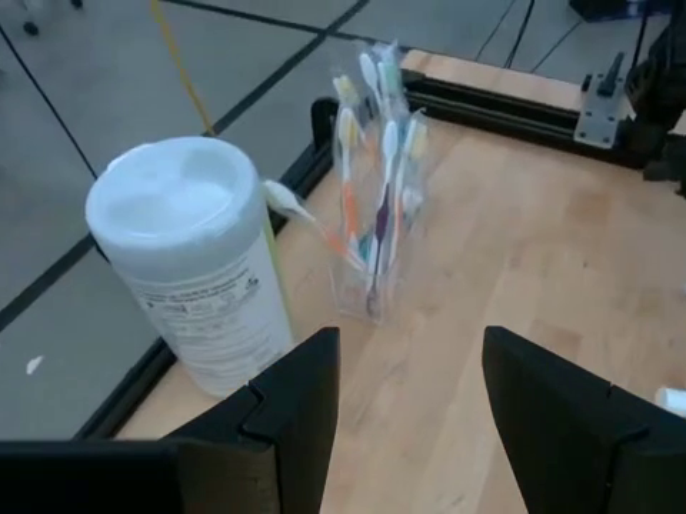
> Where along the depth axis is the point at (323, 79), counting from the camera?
Around 238.9 centimeters.
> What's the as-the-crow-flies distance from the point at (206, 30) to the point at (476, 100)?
About 260.5 centimeters apart.
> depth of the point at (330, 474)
Approximately 37.7 centimeters.
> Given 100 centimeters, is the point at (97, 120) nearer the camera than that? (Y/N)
N
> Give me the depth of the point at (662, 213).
About 53.5 centimeters.
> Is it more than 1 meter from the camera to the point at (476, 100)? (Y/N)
N
